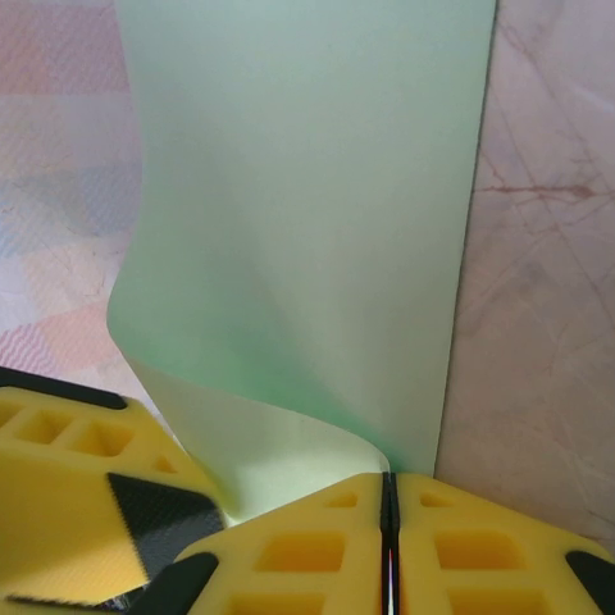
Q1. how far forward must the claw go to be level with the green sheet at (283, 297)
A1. 2.2cm

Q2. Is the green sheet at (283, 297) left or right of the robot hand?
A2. left

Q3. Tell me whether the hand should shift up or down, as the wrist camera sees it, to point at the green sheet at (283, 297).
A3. up

